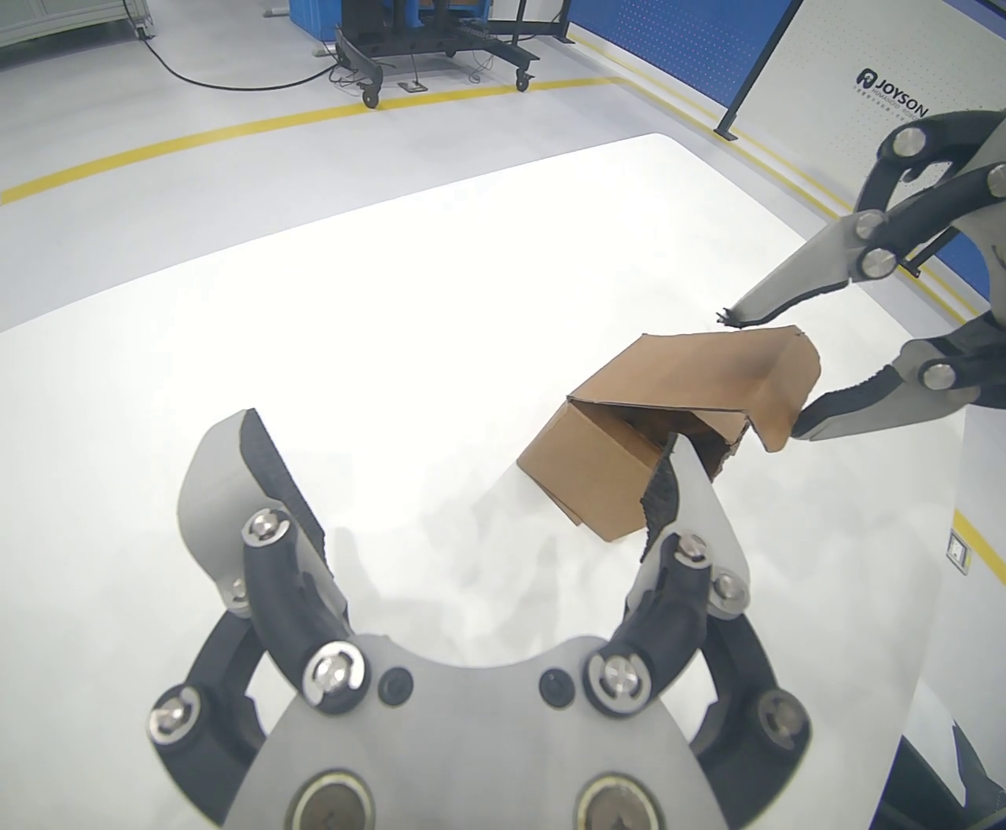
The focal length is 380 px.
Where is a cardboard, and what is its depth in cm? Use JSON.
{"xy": [703, 387], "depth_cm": 14.6}
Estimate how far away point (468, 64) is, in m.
2.18
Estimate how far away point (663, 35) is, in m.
2.32
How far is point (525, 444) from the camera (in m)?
0.26
